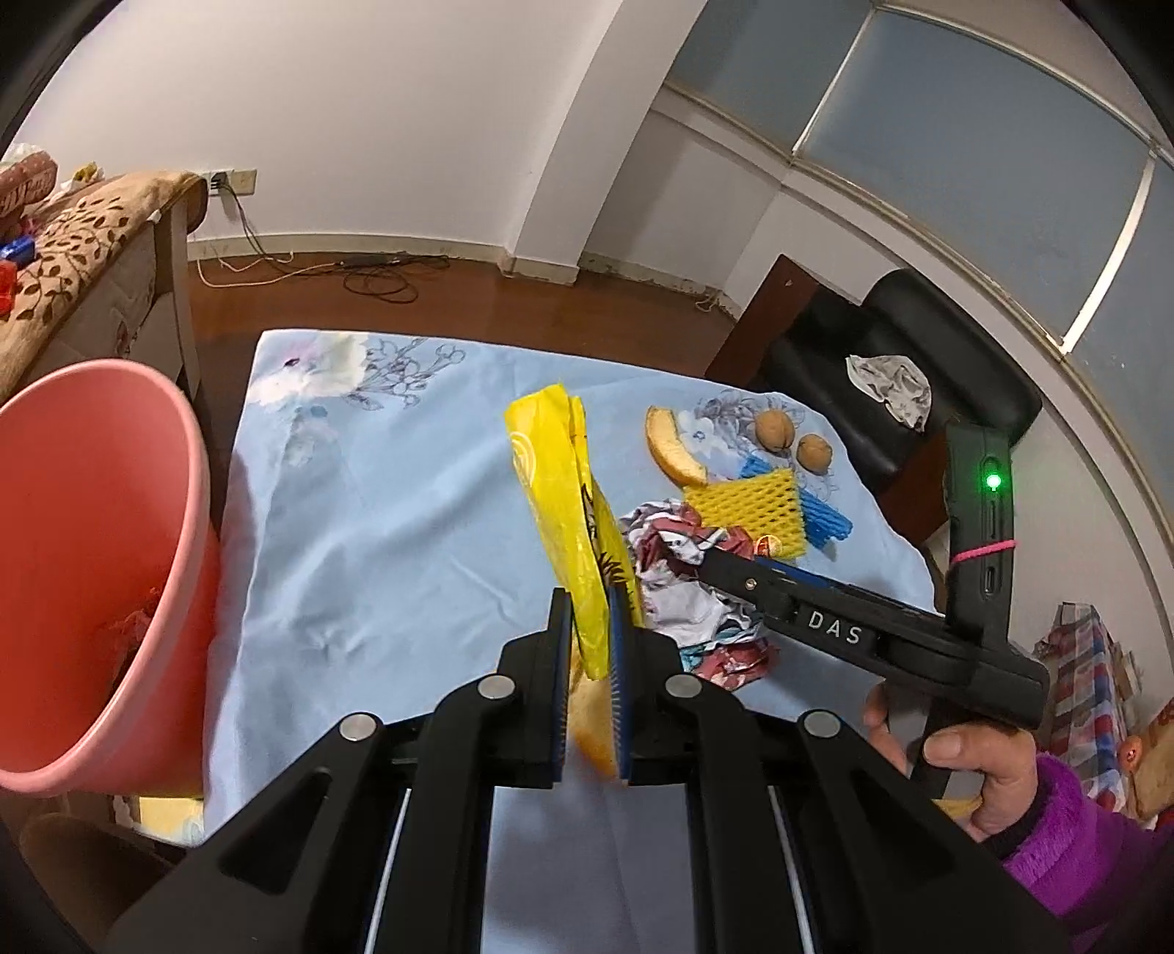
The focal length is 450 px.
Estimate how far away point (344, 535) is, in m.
0.18
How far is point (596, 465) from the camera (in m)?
0.28
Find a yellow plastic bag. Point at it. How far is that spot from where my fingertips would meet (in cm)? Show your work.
Where the fingertips would meet: pixel (587, 601), depth ~ 13.1 cm
Yellow plastic bag: pixel (585, 544), depth ~ 12.1 cm
Forward = object depth - fingertip depth = 12.1 - 13.1 = -1.0 cm
Right of the fingertips ~ -0.1 cm
Down from the fingertips ~ -1.8 cm
Distance = sqrt(forward**2 + right**2 + down**2) = sqrt((-1.0)**2 + (-0.1)**2 + (-1.8)**2) = 2.1 cm
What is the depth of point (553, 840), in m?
0.13
